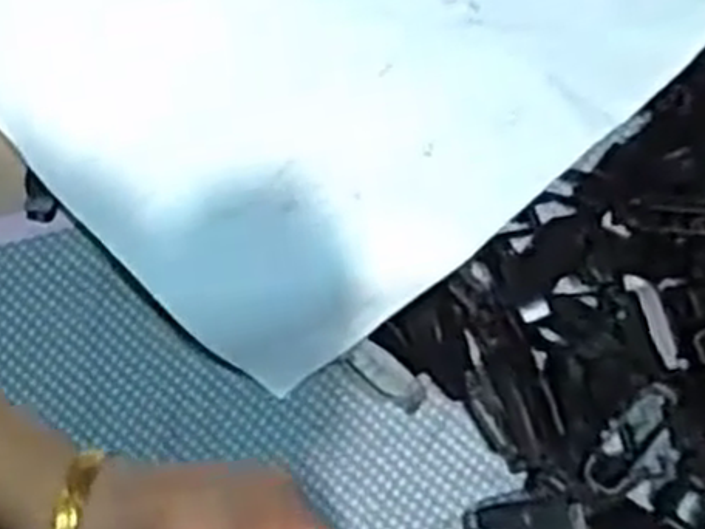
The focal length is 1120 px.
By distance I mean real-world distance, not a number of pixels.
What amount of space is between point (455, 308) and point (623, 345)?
7.3cm

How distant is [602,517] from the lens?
0.530m

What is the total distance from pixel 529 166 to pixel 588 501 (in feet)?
0.477

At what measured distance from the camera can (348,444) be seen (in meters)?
0.530

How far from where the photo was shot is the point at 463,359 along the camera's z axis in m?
0.532

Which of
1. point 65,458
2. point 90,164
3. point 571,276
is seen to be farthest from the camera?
point 571,276

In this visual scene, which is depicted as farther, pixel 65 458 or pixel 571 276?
pixel 571 276

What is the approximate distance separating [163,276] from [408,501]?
15.0 cm

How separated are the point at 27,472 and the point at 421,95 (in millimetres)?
271

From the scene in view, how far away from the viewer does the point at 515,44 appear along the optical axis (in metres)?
0.559

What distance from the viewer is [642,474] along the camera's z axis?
21.28 inches

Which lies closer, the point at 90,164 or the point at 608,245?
the point at 90,164

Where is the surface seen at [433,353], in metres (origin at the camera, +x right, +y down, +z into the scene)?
(0.034, 0.039, 0.528)

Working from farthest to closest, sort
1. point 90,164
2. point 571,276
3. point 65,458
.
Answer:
point 571,276 → point 90,164 → point 65,458

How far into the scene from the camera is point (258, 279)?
49.9 centimetres

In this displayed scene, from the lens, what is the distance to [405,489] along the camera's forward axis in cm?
53.0

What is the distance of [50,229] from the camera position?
52.8cm

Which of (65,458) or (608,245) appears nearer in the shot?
(65,458)

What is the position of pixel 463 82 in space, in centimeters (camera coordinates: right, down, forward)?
(4.9, -8.5, 54.0)

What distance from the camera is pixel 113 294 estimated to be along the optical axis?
0.532 meters

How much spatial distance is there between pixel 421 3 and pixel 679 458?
9.38 inches

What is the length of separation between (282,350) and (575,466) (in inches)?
5.25

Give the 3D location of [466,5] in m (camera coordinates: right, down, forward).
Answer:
(0.053, -0.128, 0.569)
